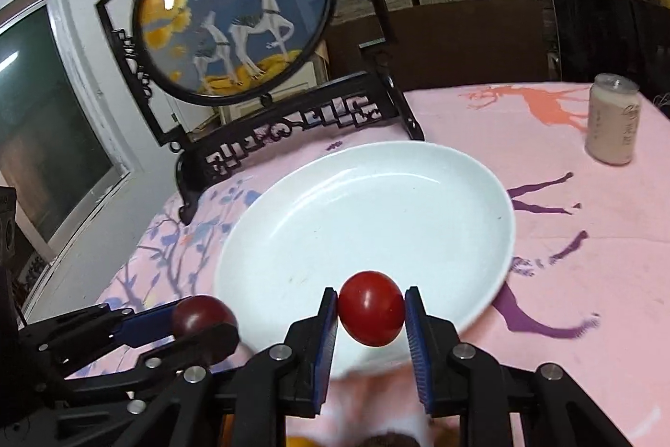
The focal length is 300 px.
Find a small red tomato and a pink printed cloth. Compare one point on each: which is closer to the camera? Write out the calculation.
Small red tomato: pixel (371, 314), depth ≈ 11.3 cm
Pink printed cloth: pixel (616, 268), depth ≈ 16.6 cm
Compare the depths: 11.3 < 16.6
Closer: small red tomato
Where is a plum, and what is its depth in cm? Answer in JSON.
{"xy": [200, 316], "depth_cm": 12.7}
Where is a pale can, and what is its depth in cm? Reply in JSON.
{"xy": [612, 124], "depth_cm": 21.7}
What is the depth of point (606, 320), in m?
0.14
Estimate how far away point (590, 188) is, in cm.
23.1
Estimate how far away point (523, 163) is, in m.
0.28
